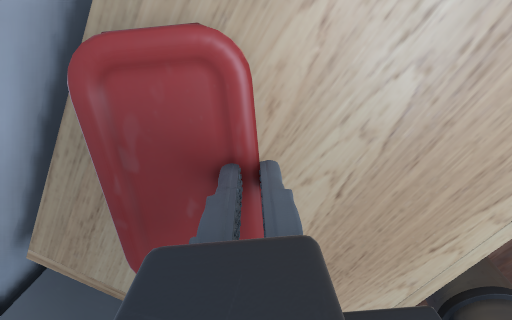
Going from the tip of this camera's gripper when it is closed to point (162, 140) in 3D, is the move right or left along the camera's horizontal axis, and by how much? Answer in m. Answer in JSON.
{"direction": "left", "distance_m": 0.051}

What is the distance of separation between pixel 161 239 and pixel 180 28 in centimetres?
13.2

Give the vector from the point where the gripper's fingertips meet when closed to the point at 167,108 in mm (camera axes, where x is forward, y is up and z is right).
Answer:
(-16, 37, -46)

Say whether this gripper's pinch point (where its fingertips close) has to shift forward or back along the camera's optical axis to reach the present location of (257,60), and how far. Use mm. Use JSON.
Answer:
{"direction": "forward", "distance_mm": 43}

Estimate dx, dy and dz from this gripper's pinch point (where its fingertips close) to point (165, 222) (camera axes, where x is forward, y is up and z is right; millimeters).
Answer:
(13, -32, -56)

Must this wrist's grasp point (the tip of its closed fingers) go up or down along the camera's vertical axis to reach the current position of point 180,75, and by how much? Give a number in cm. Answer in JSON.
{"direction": "up", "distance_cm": 5.4}

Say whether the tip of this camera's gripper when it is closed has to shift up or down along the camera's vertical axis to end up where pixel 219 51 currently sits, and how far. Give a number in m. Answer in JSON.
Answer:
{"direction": "up", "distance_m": 0.063}

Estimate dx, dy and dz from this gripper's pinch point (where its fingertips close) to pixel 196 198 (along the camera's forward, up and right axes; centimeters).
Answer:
(0.6, -1.6, -3.5)

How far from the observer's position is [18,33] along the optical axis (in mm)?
183

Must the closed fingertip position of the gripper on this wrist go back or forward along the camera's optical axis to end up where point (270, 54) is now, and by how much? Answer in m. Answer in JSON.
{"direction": "forward", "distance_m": 0.041}

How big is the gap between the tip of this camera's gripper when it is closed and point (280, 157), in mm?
83

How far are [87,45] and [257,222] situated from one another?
0.442ft

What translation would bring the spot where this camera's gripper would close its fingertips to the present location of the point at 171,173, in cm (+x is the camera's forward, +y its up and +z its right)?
(-0.1, 0.1, -4.8)

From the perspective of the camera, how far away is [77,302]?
1.376ft

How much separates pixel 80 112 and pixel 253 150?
0.314 feet

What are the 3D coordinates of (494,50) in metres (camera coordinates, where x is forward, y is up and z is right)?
(0.194, 0.077, 0.168)

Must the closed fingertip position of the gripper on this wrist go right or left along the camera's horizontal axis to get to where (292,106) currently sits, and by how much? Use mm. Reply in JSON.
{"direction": "right", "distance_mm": 33}

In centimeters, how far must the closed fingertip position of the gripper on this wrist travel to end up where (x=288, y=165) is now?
8.7

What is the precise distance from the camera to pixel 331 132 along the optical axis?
23.2 cm

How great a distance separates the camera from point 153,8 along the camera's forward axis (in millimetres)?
202
